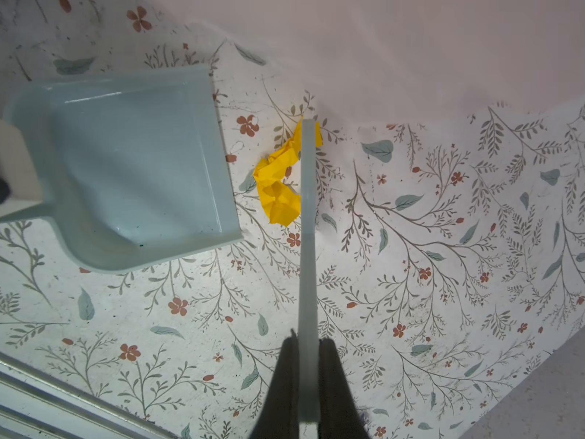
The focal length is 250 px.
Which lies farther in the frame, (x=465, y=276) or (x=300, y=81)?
(x=465, y=276)

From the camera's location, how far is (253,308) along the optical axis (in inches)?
10.03

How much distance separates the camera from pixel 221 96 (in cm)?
19.4

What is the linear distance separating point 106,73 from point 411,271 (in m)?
0.321

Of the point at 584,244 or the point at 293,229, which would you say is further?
the point at 584,244

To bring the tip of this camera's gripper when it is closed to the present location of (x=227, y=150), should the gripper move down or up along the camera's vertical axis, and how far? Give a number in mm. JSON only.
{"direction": "up", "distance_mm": 102}

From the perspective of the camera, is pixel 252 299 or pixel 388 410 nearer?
pixel 252 299

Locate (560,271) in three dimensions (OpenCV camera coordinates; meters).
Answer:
(0.374, 0.068, 0.316)

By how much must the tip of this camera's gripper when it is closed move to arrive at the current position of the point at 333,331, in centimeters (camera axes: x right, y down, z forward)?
(4.2, 7.2, 18.5)

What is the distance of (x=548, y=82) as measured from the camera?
0.761 feet

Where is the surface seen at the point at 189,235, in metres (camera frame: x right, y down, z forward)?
(-0.090, 0.013, 0.223)

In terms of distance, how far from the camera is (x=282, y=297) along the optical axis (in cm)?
25.7

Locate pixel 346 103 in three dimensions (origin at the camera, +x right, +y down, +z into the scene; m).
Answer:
(0.048, -0.095, 0.209)

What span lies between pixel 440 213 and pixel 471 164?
2.26 inches

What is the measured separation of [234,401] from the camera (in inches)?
11.31

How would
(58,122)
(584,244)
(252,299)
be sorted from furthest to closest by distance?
(584,244), (252,299), (58,122)

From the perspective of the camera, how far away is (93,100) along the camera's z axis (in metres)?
0.183

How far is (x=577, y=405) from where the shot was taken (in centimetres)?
36.3

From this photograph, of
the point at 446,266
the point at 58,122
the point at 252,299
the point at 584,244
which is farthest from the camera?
the point at 584,244

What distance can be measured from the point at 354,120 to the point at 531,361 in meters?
0.458

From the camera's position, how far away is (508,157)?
25.0 cm

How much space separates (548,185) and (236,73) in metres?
0.364

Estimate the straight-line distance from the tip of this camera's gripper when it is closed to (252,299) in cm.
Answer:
16.5

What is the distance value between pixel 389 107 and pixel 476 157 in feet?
0.378

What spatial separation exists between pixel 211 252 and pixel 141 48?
15.4 cm

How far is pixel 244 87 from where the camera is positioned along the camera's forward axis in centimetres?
19.5

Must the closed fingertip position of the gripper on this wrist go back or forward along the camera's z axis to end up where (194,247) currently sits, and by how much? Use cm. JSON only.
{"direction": "forward", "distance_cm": 12.8}
